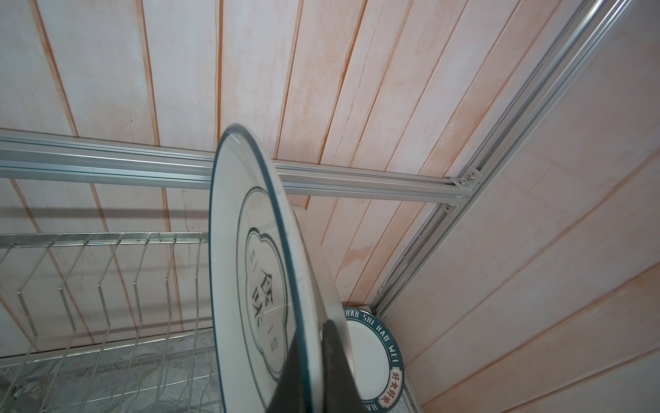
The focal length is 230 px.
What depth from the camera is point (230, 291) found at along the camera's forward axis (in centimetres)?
18.6

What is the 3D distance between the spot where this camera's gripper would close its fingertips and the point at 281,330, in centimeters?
4.2

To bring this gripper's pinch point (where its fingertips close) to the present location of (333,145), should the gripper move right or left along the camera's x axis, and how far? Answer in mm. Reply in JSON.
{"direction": "right", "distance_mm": 24}

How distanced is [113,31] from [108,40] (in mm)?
10

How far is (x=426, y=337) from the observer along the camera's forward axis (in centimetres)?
53.7

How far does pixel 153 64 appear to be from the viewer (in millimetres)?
237

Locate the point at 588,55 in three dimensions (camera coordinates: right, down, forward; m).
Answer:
(0.361, -0.183, 0.306)

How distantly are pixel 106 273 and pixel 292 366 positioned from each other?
452 mm

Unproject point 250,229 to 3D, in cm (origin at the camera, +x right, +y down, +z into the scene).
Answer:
(-4.4, 1.6, 15.4)

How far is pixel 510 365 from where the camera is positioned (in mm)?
386

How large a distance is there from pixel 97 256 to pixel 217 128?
26.8 centimetres

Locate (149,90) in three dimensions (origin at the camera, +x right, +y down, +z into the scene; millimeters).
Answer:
(-181, -114, 249)

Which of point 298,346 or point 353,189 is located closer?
point 298,346

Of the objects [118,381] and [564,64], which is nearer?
[564,64]

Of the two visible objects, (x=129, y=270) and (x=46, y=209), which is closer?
(x=46, y=209)

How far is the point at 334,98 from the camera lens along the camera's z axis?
0.302 metres

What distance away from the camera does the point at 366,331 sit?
570 millimetres

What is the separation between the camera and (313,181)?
338mm

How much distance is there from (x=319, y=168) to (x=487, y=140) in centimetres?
30.3

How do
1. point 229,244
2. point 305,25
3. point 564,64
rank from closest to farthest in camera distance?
point 229,244 → point 305,25 → point 564,64

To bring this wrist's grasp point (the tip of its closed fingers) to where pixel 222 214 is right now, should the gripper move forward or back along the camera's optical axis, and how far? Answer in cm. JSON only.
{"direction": "forward", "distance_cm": 8.8}

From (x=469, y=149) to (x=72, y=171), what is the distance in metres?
0.561

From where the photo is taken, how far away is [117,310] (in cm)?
41.2

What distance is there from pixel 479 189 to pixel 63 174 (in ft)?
1.954

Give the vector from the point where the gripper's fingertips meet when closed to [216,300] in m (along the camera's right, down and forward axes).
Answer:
(-0.089, 0.029, 0.107)

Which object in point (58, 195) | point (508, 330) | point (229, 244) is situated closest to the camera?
point (229, 244)

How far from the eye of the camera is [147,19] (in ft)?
0.710
